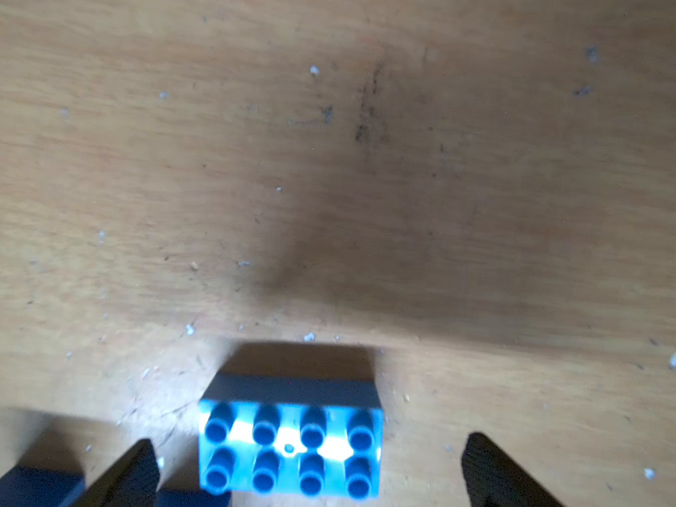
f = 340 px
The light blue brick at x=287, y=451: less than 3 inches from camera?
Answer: No
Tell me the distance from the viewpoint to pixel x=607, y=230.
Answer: 5.1 inches
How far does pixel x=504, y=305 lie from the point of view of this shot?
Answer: 5.1 inches
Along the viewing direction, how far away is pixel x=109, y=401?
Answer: 4.9 inches
